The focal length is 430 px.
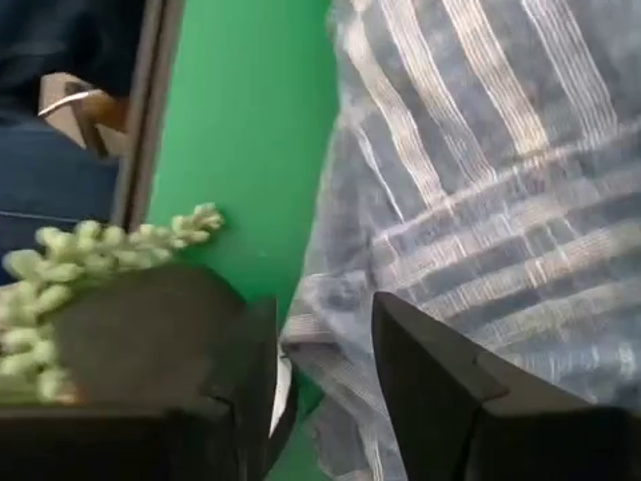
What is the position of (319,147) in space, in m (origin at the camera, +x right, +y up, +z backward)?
(-0.001, 0.046, -0.213)

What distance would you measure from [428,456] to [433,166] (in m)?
0.086

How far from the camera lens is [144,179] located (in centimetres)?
22.5

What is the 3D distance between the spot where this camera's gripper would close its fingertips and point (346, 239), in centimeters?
4.5

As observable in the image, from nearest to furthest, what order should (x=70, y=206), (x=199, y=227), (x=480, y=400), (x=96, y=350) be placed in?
(x=480, y=400)
(x=96, y=350)
(x=199, y=227)
(x=70, y=206)

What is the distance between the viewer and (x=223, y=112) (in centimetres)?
22.3

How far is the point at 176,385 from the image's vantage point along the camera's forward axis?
5.9 centimetres

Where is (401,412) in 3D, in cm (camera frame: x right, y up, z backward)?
(1.6, -3.5, -8.9)

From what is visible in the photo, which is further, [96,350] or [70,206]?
[70,206]

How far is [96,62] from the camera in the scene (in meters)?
0.475

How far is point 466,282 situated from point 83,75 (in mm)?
514

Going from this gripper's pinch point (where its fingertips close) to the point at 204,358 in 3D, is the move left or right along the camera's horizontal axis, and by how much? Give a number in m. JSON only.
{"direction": "left", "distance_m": 0.021}

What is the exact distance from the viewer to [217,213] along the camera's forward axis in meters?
0.213

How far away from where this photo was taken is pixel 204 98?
0.739 feet

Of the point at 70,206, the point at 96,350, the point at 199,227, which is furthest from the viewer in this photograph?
the point at 70,206

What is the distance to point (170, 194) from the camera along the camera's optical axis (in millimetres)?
223

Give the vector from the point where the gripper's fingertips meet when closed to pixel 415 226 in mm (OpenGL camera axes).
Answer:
(27, 23, -28)

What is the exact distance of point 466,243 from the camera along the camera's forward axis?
0.128 meters

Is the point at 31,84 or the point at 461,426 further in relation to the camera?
the point at 31,84

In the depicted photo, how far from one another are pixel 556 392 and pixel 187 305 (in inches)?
4.47

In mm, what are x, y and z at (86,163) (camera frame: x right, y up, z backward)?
(-257, 84, -454)

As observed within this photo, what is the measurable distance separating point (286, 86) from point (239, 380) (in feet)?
0.611

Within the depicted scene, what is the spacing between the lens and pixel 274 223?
21.3cm

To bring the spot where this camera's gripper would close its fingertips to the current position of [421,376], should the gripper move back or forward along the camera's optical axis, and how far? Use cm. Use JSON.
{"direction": "back", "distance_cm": 3.0}

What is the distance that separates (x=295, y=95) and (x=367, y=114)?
7.9cm

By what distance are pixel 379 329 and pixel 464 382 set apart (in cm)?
3.6

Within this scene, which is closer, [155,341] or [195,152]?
[155,341]
